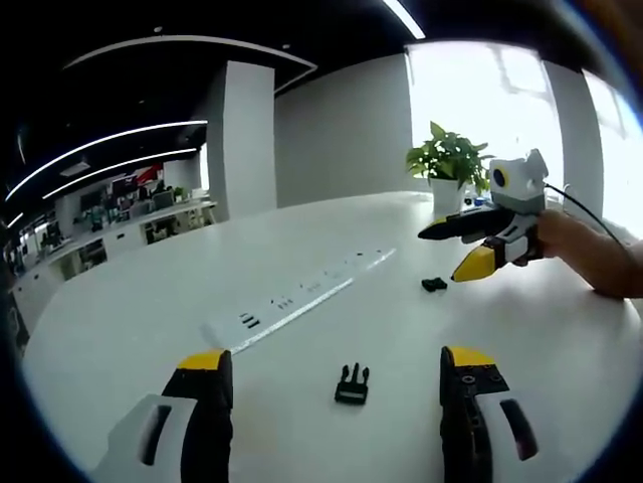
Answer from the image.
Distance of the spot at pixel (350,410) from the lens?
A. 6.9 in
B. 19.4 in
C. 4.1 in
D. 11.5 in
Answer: C
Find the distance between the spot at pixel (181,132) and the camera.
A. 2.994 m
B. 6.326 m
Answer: A
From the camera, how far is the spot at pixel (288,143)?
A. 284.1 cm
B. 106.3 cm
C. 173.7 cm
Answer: A
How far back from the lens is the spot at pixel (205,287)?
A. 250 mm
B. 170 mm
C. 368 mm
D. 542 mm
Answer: A
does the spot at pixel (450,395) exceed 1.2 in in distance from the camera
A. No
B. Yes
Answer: B
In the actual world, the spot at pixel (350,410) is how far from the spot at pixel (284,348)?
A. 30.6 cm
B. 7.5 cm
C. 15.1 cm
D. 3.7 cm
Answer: B
